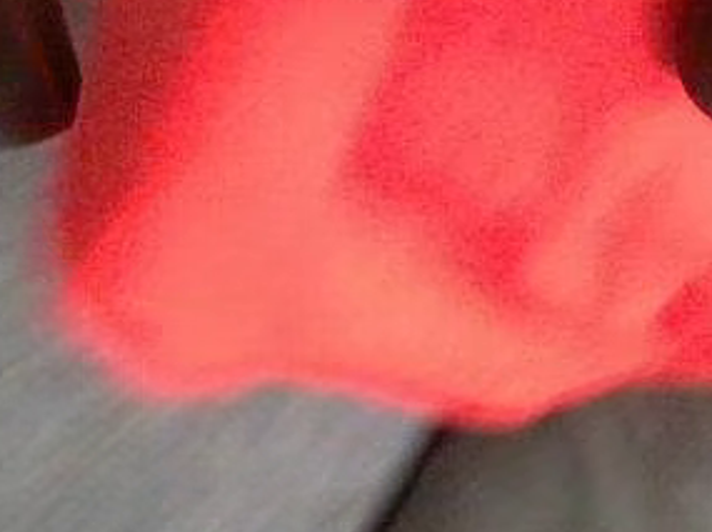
Depth comparison of point (353, 283) and point (138, 468): the farther is point (138, 468).
In camera coordinates, point (263, 228) has a depth of 3.8 in.
The distance of point (163, 268) from point (138, 468) is about 5.5 in.
Comparing how far point (555, 201) and point (158, 126) are from the camera, the farther is point (555, 201).
